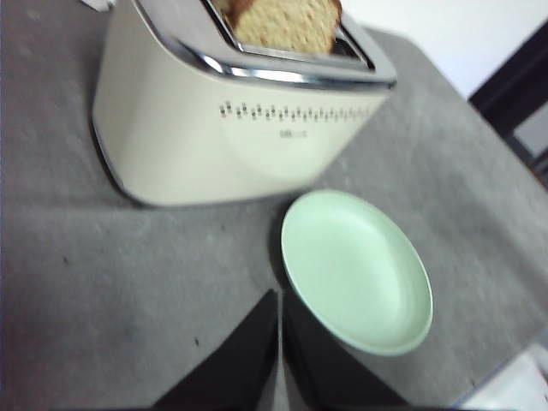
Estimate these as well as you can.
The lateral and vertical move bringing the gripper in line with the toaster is 1.5in to the left and 0.8in up.
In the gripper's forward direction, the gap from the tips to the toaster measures 8.0in.
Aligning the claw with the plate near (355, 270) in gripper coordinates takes 3.5in to the right and 6.4in down.
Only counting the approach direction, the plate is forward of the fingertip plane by 11.9in.
